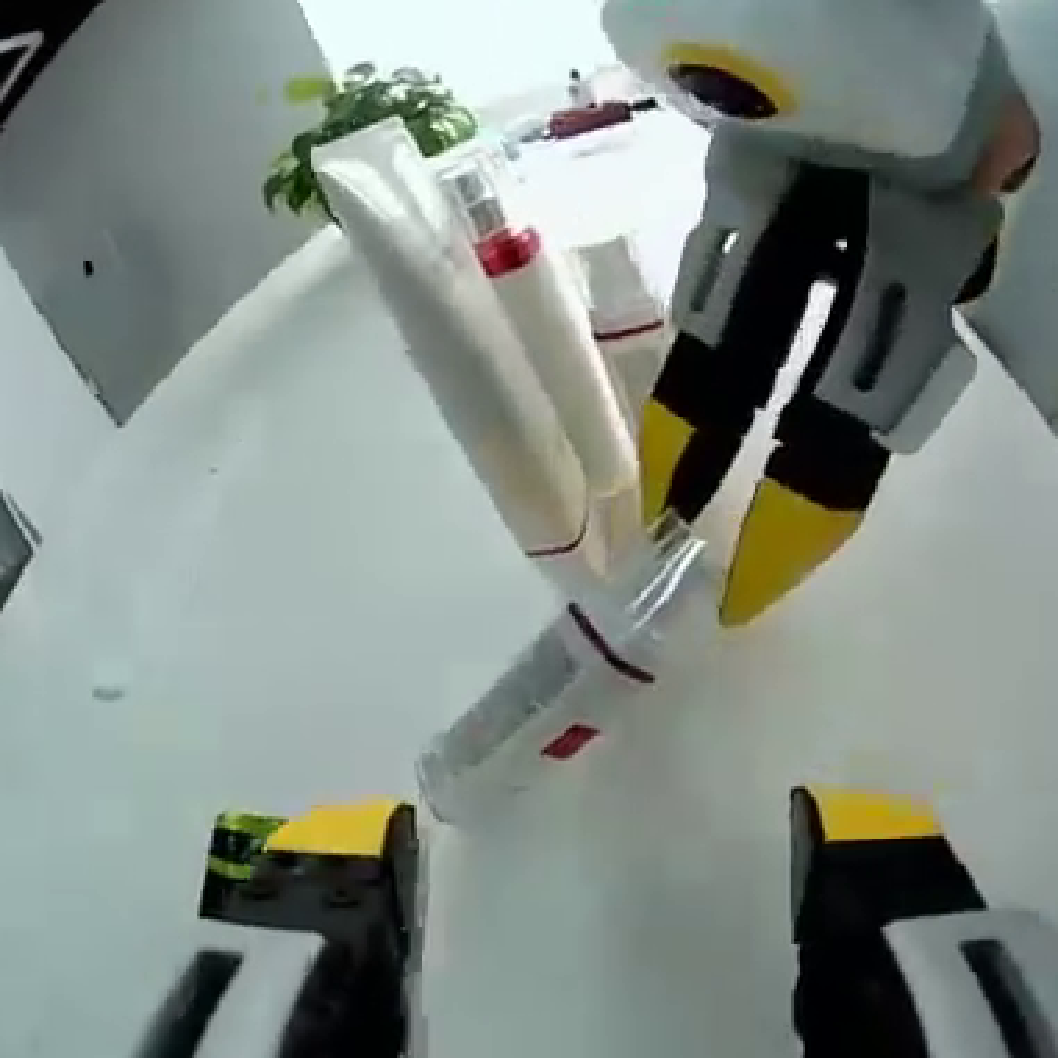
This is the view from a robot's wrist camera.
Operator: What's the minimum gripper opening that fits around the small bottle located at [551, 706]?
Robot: Approximately 1.3 in.
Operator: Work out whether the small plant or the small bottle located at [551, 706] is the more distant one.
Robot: The small plant.
